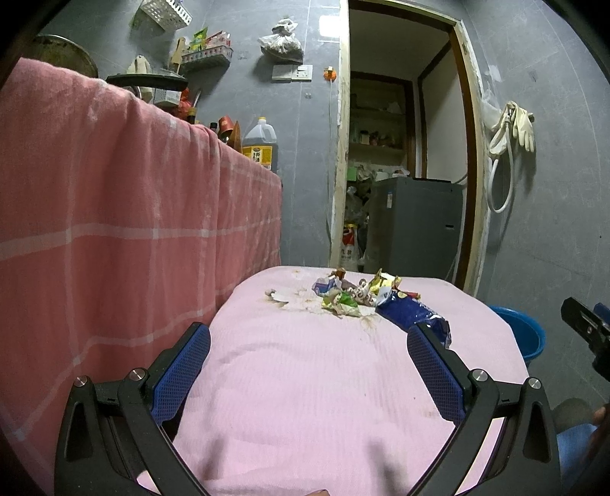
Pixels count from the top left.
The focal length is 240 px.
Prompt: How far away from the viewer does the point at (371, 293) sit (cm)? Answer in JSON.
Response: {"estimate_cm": 34.2}

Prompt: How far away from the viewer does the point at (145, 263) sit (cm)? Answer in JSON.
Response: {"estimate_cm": 17.4}

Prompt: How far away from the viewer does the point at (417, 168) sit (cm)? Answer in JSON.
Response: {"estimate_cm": 192.6}

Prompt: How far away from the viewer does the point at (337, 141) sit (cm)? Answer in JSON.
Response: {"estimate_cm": 84.8}

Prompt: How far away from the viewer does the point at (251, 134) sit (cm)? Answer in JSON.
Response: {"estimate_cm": 78.0}

